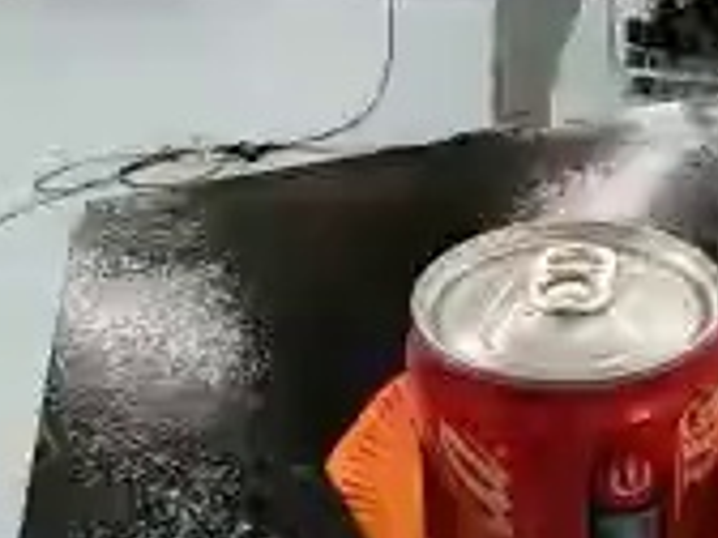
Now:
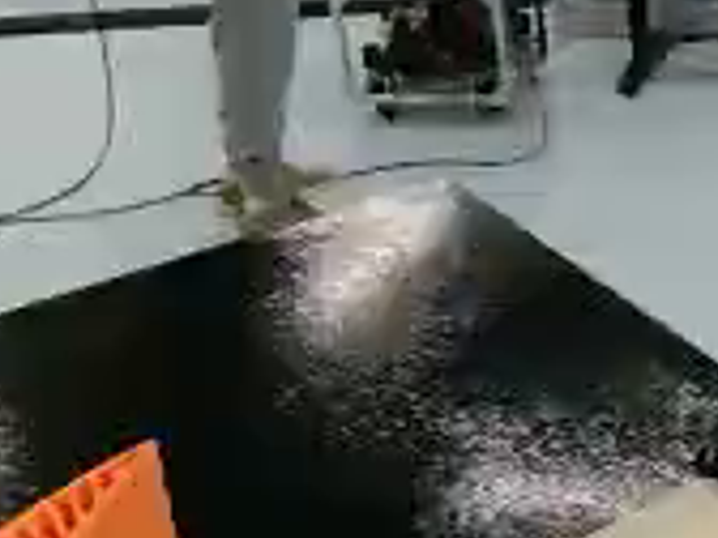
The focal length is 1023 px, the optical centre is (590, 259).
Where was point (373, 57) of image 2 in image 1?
[637, 32]
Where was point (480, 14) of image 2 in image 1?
out of view
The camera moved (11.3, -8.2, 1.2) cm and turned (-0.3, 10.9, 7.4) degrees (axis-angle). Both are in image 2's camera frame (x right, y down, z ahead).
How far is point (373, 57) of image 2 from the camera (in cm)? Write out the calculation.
In image 1: (637, 32)
Lens distortion: small
Without the rotation = (637, 32) rotated by (0.3, -10.9, -7.4) degrees = (411, 32)
Disparity in x = 411 - 373 = 38 px
Pixels from centre = 411 - 590 = -179 px
Depth = (focal length × move right - pixels from centre × move ahead) / disparity = (1023 × 11.3 - (-179) × 1.2) / 38 = (11559.9 - (-214.8)) / 38 = 11774.7 / 38 = 309.9 cm
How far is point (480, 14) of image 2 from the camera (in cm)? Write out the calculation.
In image 1: out of view, so can't triangulate
Depth by eye ≈ 306.9 cm
